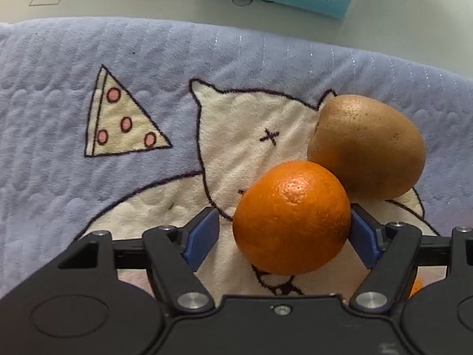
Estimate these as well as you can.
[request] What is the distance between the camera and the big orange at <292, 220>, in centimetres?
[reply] 11.5 cm
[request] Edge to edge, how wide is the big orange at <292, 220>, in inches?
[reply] 2.1 in
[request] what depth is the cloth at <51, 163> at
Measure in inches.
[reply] 5.7 in
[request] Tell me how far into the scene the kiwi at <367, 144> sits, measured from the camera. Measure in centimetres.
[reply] 14.6 cm
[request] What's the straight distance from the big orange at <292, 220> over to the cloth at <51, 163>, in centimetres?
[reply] 14.5 cm
